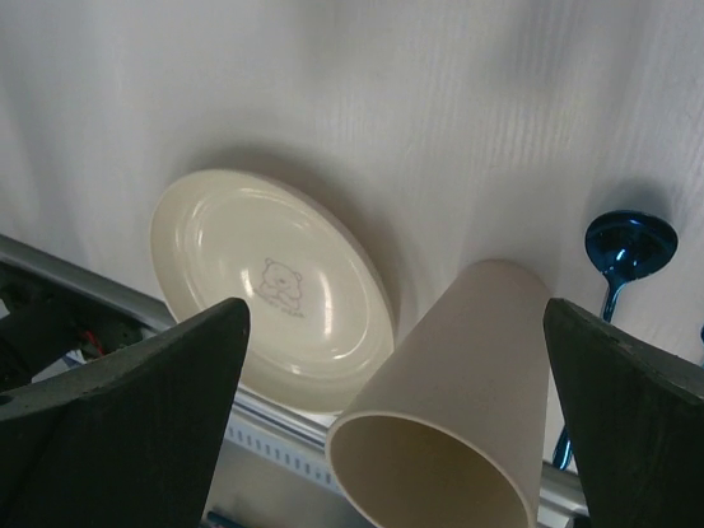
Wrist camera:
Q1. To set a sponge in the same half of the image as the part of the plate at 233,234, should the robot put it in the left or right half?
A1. left

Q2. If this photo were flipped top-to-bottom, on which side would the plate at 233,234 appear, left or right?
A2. left

